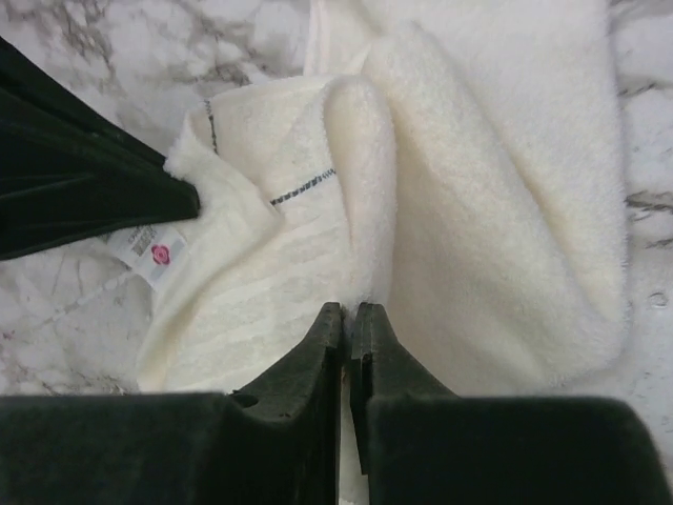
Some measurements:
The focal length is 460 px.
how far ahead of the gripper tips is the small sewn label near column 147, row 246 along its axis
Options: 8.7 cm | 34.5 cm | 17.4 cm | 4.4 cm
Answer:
4.4 cm
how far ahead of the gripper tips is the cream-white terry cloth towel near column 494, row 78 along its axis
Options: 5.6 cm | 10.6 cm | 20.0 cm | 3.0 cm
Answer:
10.6 cm
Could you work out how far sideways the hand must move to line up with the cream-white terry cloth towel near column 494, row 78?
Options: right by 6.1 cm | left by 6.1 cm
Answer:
right by 6.1 cm
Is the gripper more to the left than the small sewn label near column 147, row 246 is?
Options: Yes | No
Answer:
No
